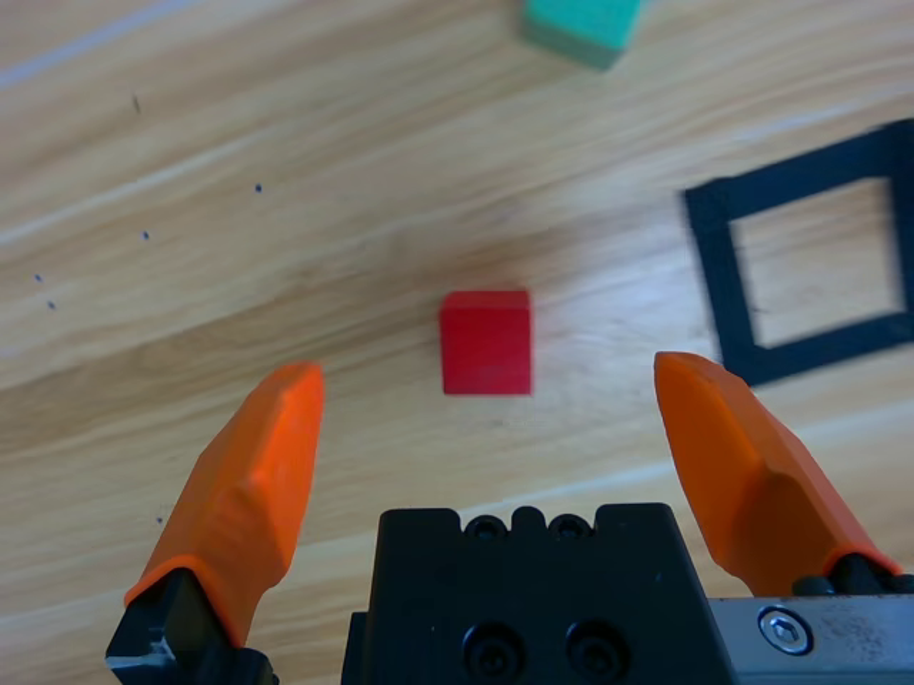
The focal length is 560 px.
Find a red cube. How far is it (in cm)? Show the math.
Position in the image: (486, 341)
Opposite edges: (440, 342), (533, 342)
Apparent size = 533 − 440 = 93 px
True size ≈ 3.8 cm
Distance = focal length × true size ÷ apparent size = 560 × 3.8 ÷ 93 = 22.9 cm
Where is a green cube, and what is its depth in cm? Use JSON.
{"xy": [579, 22], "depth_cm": 20.3}
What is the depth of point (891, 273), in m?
0.253
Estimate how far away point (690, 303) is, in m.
0.267
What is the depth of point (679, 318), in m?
0.269
